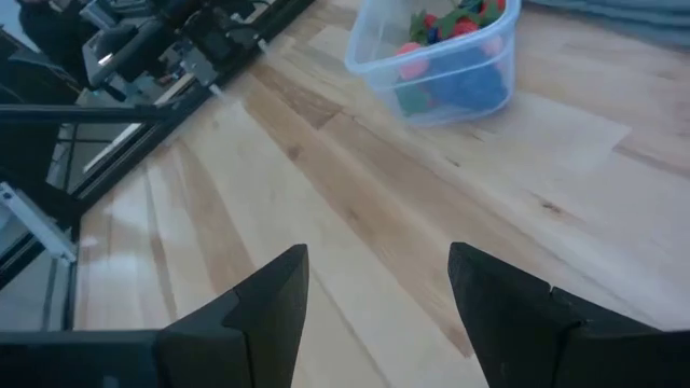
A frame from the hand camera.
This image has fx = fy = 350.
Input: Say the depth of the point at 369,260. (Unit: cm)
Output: 26.2 cm.
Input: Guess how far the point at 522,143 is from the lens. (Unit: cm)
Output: 25.2 cm.
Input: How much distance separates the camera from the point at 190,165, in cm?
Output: 48.4 cm.
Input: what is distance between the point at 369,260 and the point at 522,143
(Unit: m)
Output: 0.140 m.
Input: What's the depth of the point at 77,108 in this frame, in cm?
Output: 50.9 cm.
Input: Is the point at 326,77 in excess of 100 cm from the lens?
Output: No.
